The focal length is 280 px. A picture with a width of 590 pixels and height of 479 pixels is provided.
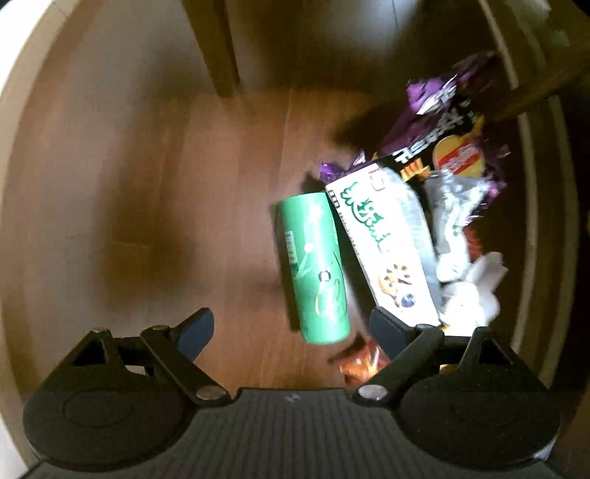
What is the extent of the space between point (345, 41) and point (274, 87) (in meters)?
0.110

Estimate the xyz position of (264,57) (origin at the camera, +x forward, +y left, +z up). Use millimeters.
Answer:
(255, 31, 211)

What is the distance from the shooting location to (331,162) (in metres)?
0.272

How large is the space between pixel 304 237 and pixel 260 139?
112 mm

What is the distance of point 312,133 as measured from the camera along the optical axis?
0.884 feet

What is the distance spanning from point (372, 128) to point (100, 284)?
0.353 meters

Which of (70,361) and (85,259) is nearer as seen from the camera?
(70,361)

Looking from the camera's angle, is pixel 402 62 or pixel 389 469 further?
pixel 402 62

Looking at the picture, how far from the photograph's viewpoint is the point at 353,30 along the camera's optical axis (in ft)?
0.848

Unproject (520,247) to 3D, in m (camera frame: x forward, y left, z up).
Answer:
(0.267, -0.294, -0.003)

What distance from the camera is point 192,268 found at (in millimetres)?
265

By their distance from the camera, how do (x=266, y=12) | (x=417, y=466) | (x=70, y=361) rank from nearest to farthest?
(x=417, y=466), (x=70, y=361), (x=266, y=12)

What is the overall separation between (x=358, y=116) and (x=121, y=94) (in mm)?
286

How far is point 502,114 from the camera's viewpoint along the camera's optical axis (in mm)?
234

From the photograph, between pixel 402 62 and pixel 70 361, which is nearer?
pixel 70 361

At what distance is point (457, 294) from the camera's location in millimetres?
234

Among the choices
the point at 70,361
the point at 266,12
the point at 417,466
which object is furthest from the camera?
the point at 266,12

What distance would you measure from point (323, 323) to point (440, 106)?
214 millimetres

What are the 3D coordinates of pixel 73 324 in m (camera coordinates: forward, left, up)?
(0.255, 0.274, -0.099)

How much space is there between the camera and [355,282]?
11.05 inches

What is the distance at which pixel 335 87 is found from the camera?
26.6cm

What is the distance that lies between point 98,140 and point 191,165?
0.448ft

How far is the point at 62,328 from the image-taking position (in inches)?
9.82
